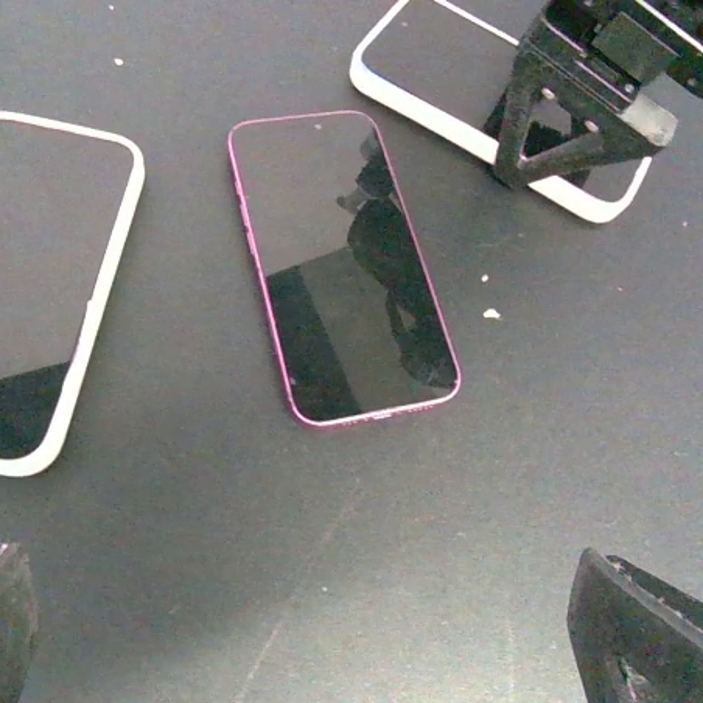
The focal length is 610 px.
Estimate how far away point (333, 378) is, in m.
0.241
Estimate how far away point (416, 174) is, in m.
0.292
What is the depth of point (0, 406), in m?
0.216
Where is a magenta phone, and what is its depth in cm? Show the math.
Location: (364, 350)
Endpoints: (260, 283), (417, 244)
Apparent size = √((417 - 260)² + (283 - 244)²) = 162 px
Actual size ≈ 7.2 cm
Distance = focal length · actual size / apparent size = 610 · 7.2 / 162 = 27.1 cm
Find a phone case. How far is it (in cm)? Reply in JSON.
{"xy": [347, 112], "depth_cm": 28.8}
